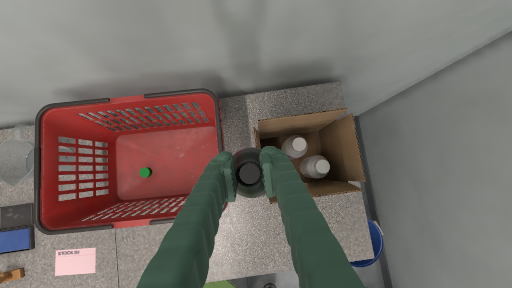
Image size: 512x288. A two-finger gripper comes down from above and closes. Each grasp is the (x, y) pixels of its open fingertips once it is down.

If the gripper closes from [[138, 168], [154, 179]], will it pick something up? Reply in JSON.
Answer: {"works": true}

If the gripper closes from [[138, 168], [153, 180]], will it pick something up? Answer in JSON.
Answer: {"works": true}

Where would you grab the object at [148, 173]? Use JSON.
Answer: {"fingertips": [[147, 163], [147, 180]]}

